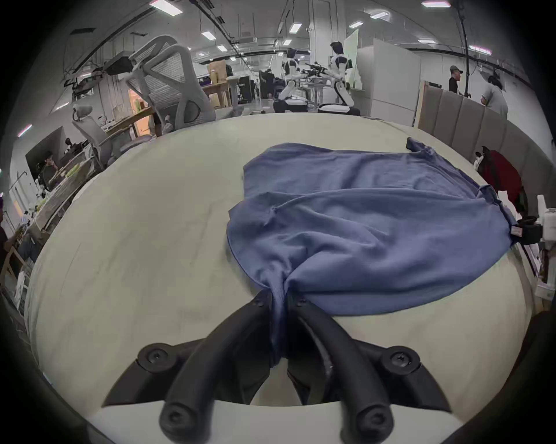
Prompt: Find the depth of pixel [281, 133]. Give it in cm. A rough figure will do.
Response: 44

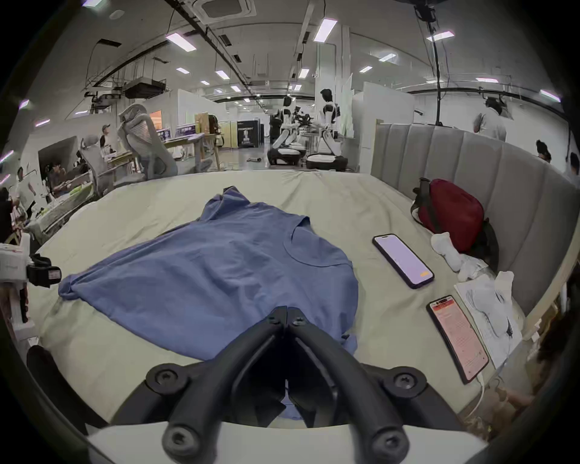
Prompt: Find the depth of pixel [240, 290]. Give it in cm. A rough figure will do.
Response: 23

